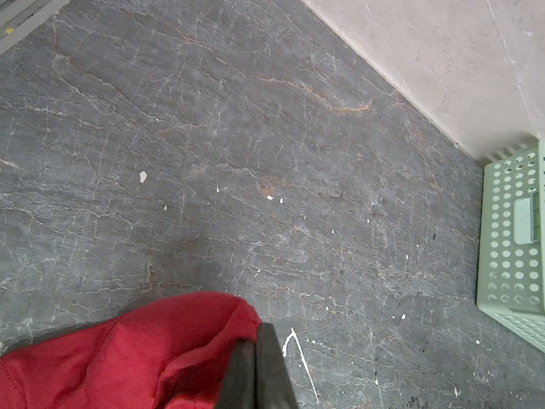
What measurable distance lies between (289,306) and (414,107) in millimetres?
358

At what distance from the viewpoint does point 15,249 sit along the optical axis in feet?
0.64

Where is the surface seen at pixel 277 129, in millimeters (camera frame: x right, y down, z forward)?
(5, -84, 321)

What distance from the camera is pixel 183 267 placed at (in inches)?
9.71

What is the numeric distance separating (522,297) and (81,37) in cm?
56.6

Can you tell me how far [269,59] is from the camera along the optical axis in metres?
0.34

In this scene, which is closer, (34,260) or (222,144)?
(34,260)

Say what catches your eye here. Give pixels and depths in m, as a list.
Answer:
- mint-green basket [526,253]: 0.378 m

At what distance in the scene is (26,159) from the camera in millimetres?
209

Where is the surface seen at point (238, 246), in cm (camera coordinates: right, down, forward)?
(-3.4, 3.8, 27.4)

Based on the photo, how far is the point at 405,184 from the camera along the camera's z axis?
0.40 meters

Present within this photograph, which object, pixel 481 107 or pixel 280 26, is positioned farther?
pixel 481 107

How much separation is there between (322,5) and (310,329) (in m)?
0.42

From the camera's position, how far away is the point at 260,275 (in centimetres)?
27.8

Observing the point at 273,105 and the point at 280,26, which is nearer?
the point at 273,105

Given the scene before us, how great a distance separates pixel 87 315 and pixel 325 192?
261 millimetres

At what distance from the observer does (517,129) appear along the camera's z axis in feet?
1.46

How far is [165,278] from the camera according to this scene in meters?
0.24
